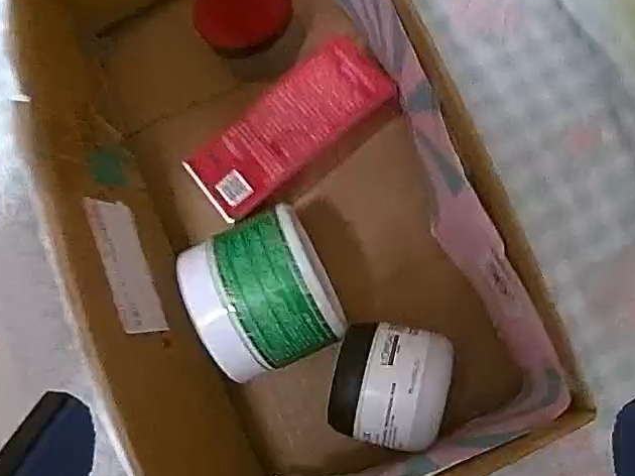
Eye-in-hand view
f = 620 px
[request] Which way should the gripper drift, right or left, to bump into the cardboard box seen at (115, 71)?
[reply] Left.
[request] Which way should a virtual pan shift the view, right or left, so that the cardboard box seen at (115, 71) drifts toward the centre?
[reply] Left.
